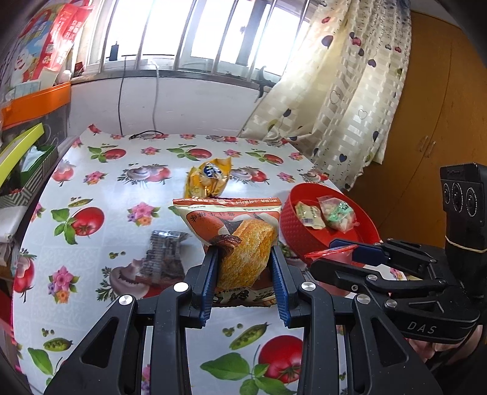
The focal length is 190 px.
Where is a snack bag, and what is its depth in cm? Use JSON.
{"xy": [207, 180], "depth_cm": 33.0}
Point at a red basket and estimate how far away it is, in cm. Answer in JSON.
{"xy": [303, 239], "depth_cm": 27.7}
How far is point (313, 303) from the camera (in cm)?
6.6
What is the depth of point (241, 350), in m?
0.163
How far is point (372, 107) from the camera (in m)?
0.665
